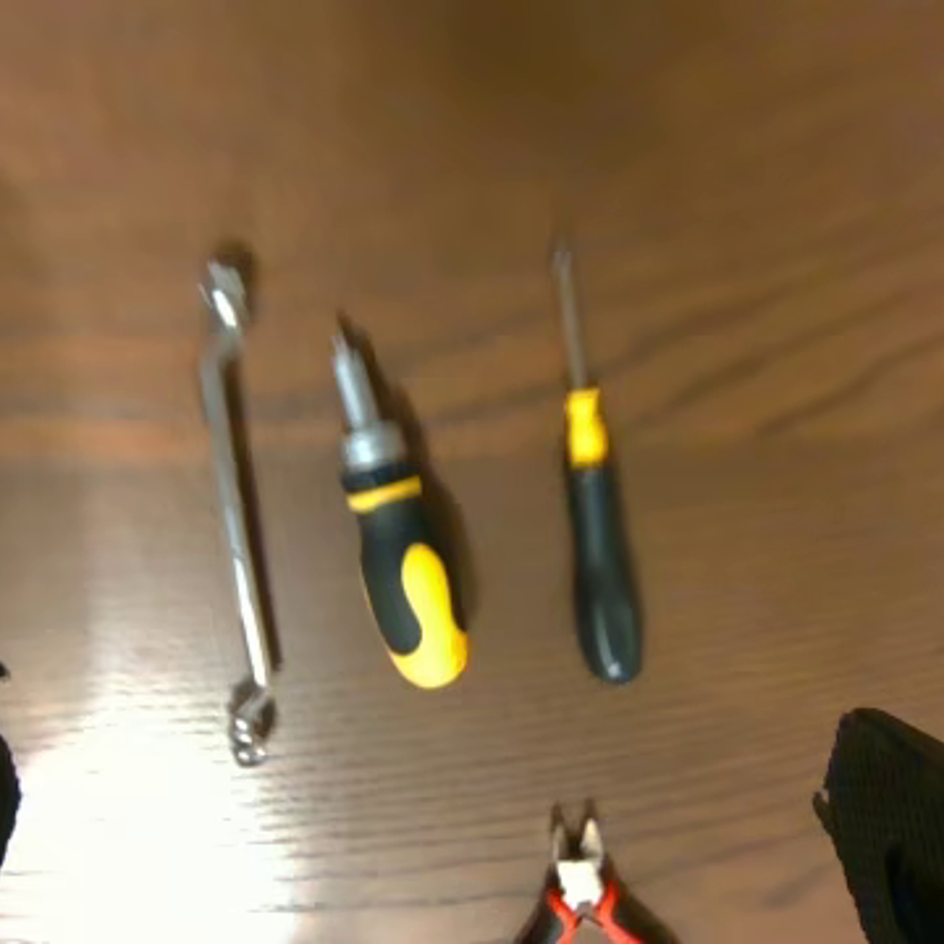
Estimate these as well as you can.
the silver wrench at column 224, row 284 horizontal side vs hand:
left
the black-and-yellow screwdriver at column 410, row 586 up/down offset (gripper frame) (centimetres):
7 down
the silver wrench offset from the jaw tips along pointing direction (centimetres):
21
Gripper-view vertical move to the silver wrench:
up
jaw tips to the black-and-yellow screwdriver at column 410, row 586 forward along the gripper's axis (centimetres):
15
